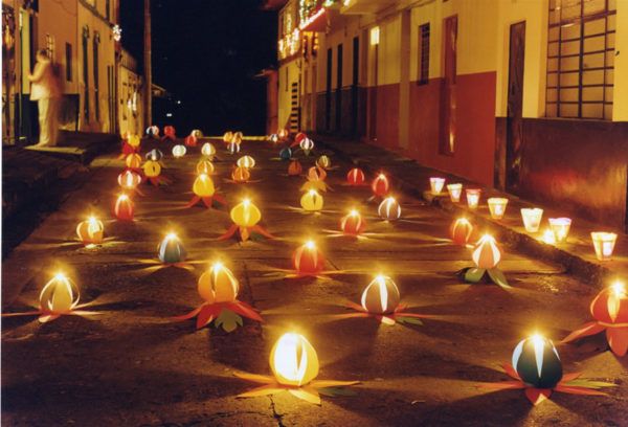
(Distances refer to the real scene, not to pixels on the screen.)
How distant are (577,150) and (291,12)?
3402 cm

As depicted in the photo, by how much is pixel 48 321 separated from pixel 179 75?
5975 cm

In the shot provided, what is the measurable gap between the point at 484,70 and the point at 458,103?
146 centimetres

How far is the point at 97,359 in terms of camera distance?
18.2ft

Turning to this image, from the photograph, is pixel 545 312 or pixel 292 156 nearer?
pixel 545 312

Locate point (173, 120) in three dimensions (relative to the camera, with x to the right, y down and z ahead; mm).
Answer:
(-9690, -6376, 66500)

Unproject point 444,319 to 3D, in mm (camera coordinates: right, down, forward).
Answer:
(903, 736, 6691)

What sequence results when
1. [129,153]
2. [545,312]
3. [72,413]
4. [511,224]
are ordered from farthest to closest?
[129,153] → [511,224] → [545,312] → [72,413]

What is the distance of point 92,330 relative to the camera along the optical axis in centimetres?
625

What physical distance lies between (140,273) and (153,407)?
3.66 metres

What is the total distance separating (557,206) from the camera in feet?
40.1

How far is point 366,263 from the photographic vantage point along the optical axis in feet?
29.6

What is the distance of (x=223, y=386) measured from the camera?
5.03 m

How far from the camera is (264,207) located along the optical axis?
13375 millimetres

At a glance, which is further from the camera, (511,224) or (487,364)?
(511,224)

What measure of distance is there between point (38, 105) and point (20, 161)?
4.91m

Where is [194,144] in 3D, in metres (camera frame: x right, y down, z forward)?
(-3.13, -1.79, 25.27)

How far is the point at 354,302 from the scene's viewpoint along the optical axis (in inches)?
282

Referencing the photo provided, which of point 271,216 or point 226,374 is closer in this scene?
point 226,374

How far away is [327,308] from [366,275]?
4.58ft

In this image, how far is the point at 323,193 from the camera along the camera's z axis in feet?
50.1

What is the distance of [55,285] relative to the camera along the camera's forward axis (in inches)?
260

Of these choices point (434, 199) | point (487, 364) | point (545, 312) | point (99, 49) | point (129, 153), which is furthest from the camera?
point (99, 49)
